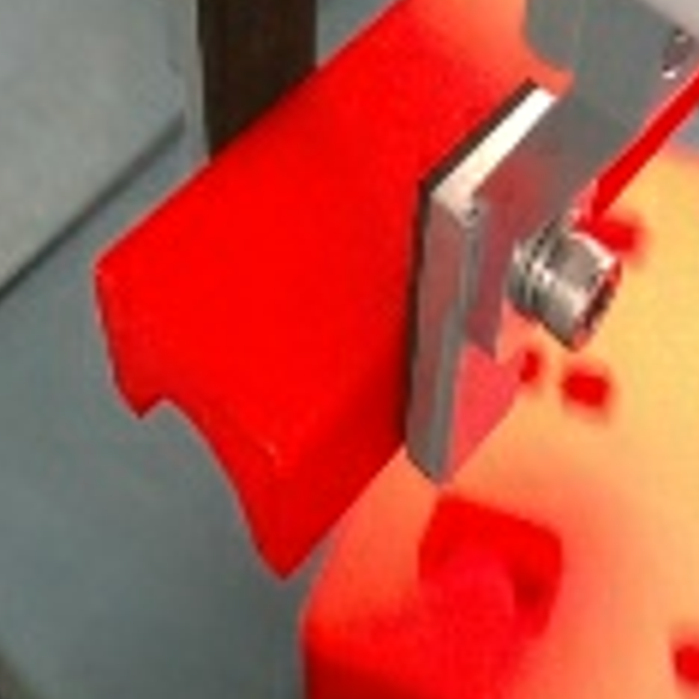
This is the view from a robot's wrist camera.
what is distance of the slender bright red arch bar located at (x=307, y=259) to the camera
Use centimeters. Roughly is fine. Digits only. 14
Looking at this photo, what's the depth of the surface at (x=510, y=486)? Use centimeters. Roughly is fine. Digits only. 31
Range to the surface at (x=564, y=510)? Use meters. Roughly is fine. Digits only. 0.31
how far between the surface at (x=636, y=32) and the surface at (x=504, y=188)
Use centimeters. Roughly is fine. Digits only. 2
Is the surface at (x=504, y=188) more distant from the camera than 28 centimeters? no
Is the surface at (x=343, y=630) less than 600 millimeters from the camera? yes
